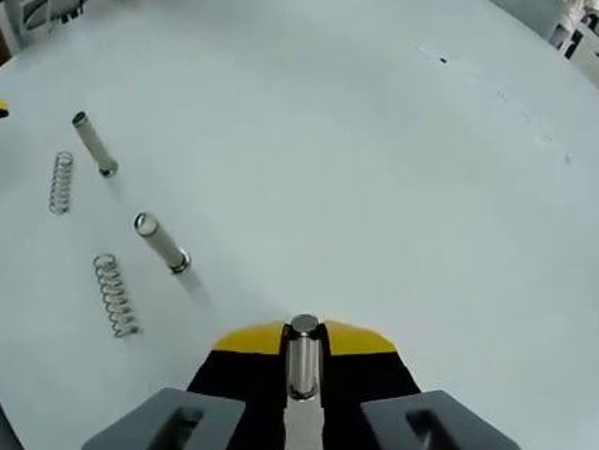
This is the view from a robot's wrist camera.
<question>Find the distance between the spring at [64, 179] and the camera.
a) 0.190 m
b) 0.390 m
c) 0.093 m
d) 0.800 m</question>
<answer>a)</answer>
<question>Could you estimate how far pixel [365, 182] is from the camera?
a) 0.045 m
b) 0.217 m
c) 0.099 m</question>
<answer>b)</answer>
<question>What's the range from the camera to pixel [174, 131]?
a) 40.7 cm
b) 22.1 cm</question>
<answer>b)</answer>
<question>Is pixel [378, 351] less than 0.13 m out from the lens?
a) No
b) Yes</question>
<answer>b)</answer>
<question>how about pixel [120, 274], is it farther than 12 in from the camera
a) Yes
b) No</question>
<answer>b)</answer>
